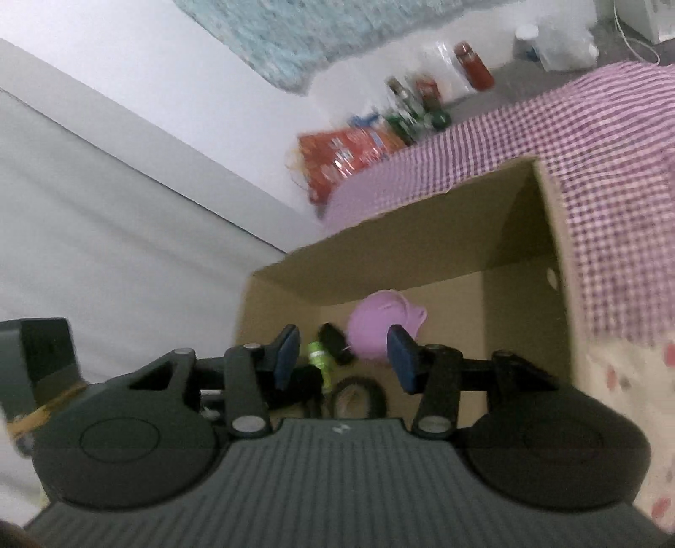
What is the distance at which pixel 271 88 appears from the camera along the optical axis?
126.2cm

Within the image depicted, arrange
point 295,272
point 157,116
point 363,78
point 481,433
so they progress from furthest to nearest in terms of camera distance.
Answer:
point 363,78 > point 157,116 > point 295,272 > point 481,433

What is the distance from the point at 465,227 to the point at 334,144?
3.382ft

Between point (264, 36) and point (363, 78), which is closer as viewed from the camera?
point (264, 36)

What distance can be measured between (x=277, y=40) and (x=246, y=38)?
0.484 ft

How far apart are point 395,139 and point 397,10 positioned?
575 millimetres

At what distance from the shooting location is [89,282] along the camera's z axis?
33.69 inches

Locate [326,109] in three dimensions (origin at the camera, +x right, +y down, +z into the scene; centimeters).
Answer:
(-7.8, -77.2, 146.3)

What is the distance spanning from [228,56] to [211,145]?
1.648 ft

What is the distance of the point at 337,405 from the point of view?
32.5cm

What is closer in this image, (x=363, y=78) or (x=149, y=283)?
(x=149, y=283)

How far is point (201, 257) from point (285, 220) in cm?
38.7

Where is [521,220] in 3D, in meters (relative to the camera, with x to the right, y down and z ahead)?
(0.131, -0.031, 0.203)

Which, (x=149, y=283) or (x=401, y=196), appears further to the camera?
(x=149, y=283)

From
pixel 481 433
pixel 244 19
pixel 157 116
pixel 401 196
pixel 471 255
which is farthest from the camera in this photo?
pixel 244 19

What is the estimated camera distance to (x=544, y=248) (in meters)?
0.23

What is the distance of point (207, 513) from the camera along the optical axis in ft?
0.11

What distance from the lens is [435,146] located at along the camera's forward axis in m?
0.42

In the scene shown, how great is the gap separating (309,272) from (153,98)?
99.9 cm

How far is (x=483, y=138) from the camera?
13.58 inches

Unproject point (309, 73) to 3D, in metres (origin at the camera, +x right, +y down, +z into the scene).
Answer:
(-0.151, -0.872, 1.267)

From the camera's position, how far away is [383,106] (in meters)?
1.34

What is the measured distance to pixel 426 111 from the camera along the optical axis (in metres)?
1.30
